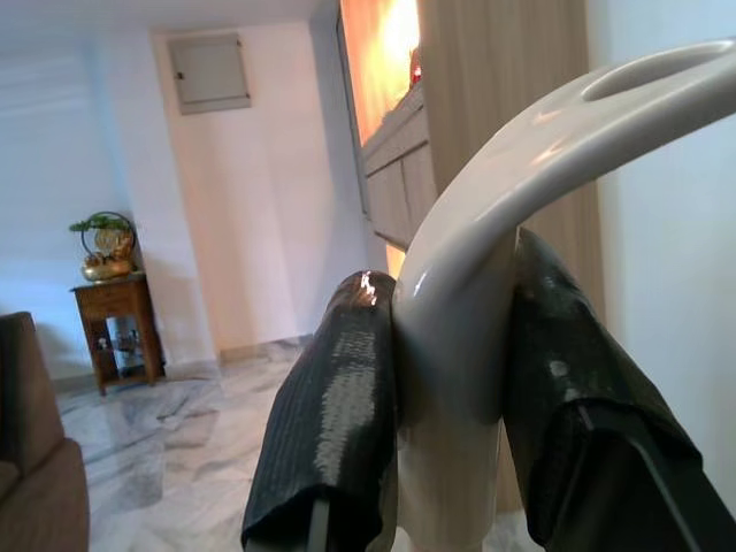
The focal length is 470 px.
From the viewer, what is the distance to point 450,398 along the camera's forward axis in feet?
0.248

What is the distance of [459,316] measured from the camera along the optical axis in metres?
0.068

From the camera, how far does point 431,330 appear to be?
0.070m

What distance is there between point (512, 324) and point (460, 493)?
41 mm

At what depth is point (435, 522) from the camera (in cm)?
9.6

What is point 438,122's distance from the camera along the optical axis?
112.3cm

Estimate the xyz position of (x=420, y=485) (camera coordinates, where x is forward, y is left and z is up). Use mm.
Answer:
(90, -10, -41)

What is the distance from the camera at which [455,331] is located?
0.227ft

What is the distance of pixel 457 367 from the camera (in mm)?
72

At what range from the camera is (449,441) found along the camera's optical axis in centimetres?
8.1

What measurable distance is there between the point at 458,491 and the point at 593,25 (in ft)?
4.329

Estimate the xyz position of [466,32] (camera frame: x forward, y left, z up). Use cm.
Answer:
(109.9, -23.2, 56.3)

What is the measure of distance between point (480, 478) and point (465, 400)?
25mm

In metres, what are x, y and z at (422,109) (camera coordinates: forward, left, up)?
(1.149, -0.134, 0.398)

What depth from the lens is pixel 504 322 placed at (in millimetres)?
71
